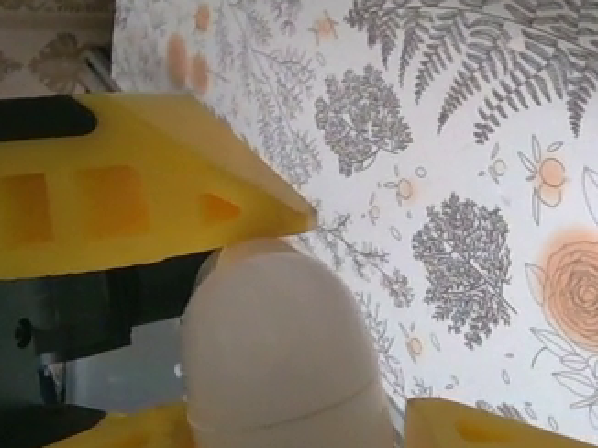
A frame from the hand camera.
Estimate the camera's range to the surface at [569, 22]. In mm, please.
It's 238 millimetres away.
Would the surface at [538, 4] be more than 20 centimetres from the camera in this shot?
yes
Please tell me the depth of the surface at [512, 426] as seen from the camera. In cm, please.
Estimated at 8.3 centimetres.
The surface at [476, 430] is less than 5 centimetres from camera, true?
no
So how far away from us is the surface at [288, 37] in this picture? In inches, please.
Looks like 15.3 inches.
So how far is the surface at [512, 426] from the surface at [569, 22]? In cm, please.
~19.3 centimetres
